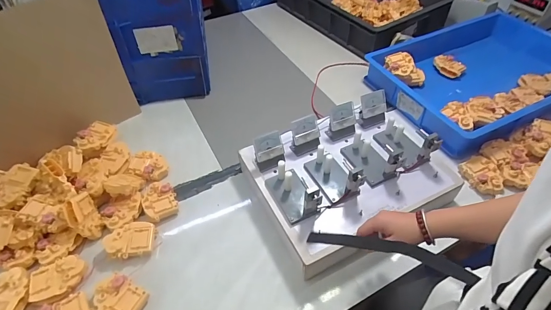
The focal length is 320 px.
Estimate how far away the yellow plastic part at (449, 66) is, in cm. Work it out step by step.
Opposite edges: (435, 56), (461, 75)
True size ≈ 10.6 cm
Apparent size = √((461 - 435)² + (75 - 56)²) = 32 px
Depth = focal length × true size / apparent size = 320 × 10.6 / 32 = 106.0 cm
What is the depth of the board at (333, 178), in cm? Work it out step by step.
Opposite edges: (275, 223), (437, 135)
True size ≈ 39.9 cm
Apparent size = √((437 - 275)² + (223 - 135)²) = 184 px
Depth = focal length × true size / apparent size = 320 × 39.9 / 184 = 69.4 cm
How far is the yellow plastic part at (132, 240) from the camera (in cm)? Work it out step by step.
Opposite edges: (102, 245), (155, 229)
True size ≈ 11.5 cm
Apparent size = √((155 - 102)² + (245 - 229)²) = 55 px
Depth = focal length × true size / apparent size = 320 × 11.5 / 55 = 66.9 cm
